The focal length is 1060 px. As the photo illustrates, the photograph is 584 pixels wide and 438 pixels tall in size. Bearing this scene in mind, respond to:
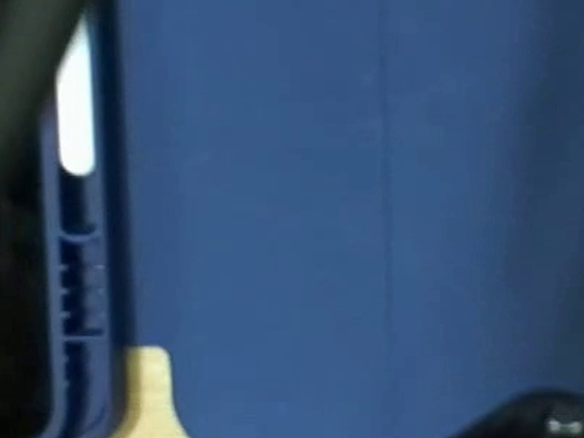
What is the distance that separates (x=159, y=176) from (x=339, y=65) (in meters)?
0.050

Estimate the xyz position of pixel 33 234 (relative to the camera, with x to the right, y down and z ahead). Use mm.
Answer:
(-57, 4, 263)

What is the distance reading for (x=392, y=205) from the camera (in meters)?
0.193

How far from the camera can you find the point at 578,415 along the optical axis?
0.115 meters

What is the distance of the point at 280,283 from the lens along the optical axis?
0.700ft

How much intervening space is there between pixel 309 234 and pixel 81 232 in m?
0.074

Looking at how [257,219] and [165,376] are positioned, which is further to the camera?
[165,376]

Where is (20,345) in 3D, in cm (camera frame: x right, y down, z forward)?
(-6.1, 3.0, 26.8)

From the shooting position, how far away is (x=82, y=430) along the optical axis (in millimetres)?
273

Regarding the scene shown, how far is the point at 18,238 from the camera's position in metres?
0.263

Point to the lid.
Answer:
(476, 71)

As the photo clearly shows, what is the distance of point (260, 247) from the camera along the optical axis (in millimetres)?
214

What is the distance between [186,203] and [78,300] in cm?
5.6

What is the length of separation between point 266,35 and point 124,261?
3.08 inches

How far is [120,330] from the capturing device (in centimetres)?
26.9

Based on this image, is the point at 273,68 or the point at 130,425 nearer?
the point at 273,68

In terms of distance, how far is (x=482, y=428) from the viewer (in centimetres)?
11.7
